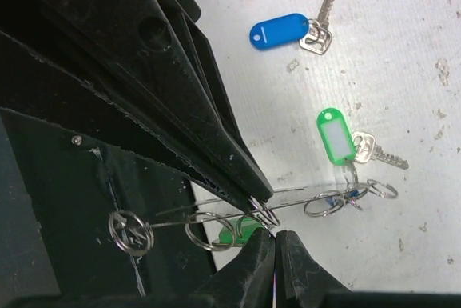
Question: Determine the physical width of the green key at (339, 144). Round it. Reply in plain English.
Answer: The real-world width of the green key at (339, 144) is close to 2 centimetres.

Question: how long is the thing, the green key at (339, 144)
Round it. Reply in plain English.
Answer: Taking its longest dimension, the green key at (339, 144) measures about 5 centimetres.

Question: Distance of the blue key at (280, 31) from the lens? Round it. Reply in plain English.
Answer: Relative to the camera, the blue key at (280, 31) sits at a depth of 28 centimetres.

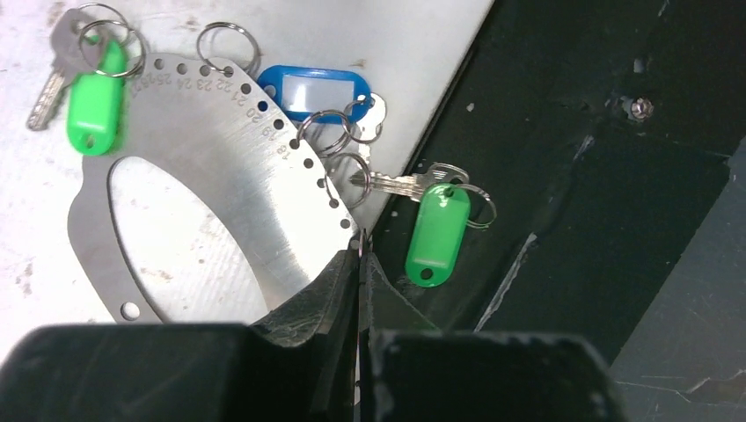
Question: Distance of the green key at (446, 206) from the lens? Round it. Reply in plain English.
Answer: Relative to the camera, the green key at (446, 206) sits at a depth of 17 centimetres.

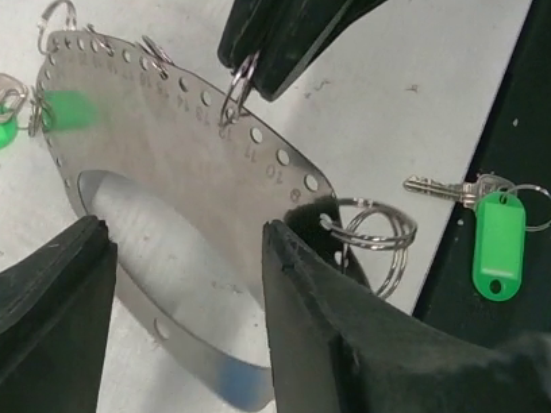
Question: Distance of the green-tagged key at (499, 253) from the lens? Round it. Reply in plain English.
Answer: Relative to the camera, the green-tagged key at (499, 253) sits at a depth of 26 centimetres.

